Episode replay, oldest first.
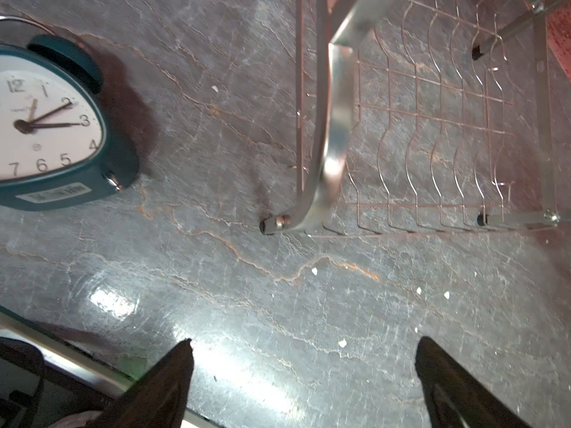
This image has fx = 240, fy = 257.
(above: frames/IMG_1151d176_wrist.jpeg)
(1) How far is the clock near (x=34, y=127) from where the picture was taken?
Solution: 0.134 m
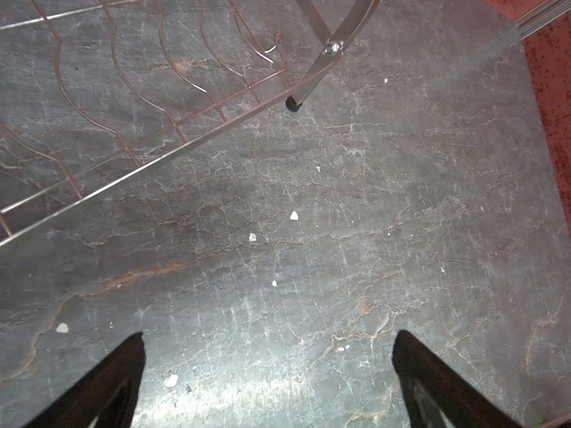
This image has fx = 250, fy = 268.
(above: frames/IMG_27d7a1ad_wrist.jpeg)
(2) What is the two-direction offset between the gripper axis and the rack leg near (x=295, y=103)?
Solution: 0.032 m to the right / 0.056 m up
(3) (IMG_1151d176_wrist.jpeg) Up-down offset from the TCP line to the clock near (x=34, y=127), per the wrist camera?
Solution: 0.068 m up
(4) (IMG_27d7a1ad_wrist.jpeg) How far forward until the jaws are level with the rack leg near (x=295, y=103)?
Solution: 0.224 m
